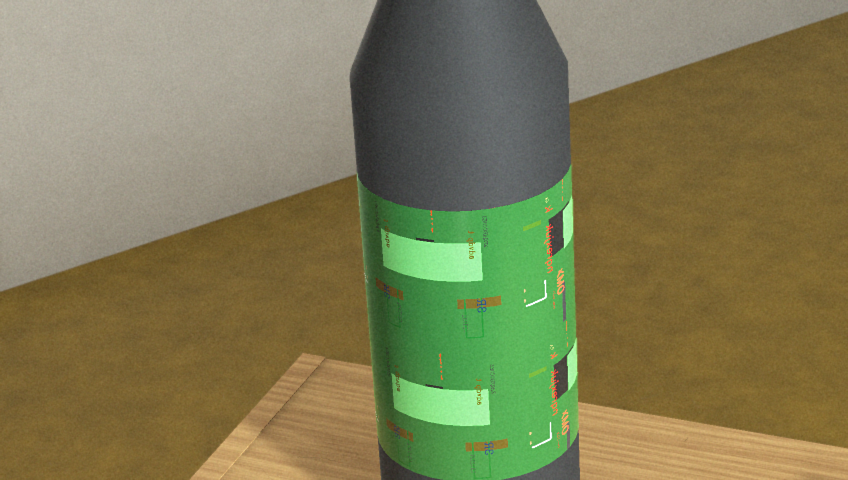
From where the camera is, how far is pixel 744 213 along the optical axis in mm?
4142

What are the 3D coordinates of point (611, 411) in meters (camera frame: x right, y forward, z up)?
(0.077, 0.915, -0.071)

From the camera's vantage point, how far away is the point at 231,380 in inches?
146.07

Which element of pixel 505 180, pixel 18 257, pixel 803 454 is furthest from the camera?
pixel 18 257

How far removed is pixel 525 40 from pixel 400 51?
42 millimetres

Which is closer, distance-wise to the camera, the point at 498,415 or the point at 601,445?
the point at 498,415

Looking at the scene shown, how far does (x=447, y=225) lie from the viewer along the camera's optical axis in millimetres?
756

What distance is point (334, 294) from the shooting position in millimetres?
3954

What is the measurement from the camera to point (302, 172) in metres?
4.313

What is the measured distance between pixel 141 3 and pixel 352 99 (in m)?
3.270

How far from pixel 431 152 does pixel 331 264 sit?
331.7cm

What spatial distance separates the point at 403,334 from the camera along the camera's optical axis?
785mm

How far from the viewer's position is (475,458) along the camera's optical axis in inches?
31.45

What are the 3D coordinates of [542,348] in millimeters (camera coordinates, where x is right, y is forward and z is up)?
(42, 788, -39)

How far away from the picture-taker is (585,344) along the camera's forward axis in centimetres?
374.9

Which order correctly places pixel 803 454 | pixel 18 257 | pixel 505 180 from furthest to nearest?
pixel 18 257 → pixel 803 454 → pixel 505 180

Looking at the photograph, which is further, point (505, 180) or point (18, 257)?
point (18, 257)

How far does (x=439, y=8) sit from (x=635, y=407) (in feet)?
9.417

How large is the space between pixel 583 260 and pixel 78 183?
0.929 meters

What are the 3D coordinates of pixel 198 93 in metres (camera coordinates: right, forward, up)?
(-0.418, 4.115, 0.272)

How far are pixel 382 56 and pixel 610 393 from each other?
9.493ft

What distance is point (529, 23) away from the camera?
74.6 cm
